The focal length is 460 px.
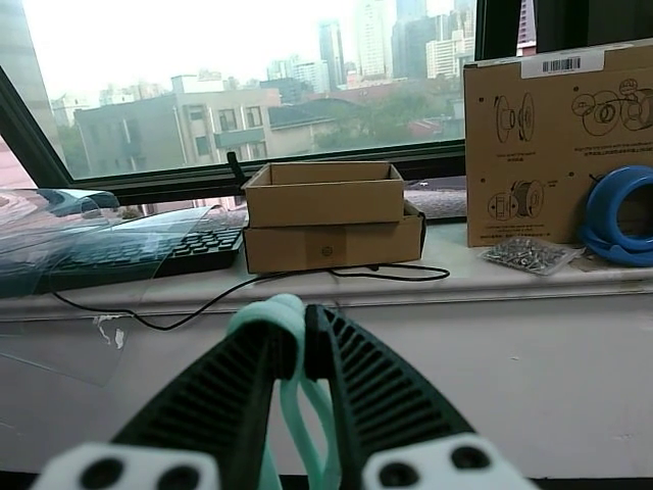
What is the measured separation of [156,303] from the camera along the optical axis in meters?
0.537

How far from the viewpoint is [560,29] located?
0.654 meters

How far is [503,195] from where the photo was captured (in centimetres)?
54.9

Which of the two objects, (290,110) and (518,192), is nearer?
(518,192)

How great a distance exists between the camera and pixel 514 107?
513 mm

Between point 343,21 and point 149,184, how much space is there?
1.528 ft

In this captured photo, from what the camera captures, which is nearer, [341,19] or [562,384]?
[562,384]

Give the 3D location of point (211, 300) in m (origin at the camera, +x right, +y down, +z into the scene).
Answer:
(-0.127, 0.073, 0.526)

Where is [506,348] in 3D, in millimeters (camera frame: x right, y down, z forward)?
(187, 115, 475)

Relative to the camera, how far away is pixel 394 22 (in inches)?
31.97

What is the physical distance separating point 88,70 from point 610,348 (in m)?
0.926

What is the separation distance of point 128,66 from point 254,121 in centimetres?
24.8

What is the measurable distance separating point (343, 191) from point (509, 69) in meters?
0.220

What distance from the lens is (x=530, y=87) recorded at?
0.502 m

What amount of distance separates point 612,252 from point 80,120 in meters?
0.915

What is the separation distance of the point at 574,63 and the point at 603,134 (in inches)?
3.31

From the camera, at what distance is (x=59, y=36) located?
84.2 centimetres

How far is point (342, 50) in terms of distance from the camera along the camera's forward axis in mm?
834

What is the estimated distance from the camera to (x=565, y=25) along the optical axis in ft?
2.122

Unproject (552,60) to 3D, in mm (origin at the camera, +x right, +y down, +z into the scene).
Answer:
(242, -186, 492)

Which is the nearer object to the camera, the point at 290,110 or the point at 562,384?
the point at 562,384
